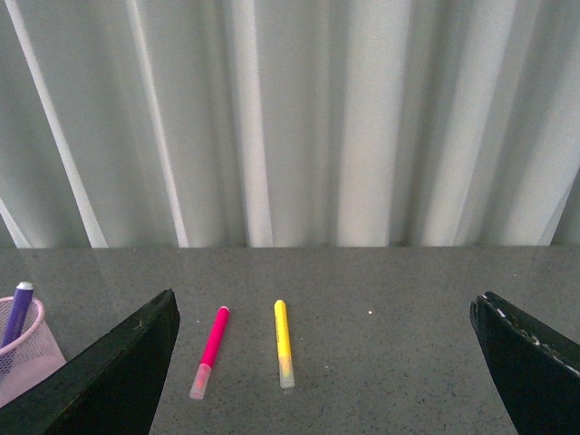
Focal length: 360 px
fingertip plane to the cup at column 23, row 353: 6.1 in
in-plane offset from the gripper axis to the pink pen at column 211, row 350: left 4.1 in and down 11.2 in
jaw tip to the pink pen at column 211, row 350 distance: 14.8 in
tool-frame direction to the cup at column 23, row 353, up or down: down
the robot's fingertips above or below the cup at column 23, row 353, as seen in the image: above
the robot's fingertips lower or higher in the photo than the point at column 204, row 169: lower
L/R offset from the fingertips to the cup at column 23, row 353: left 10.4 in
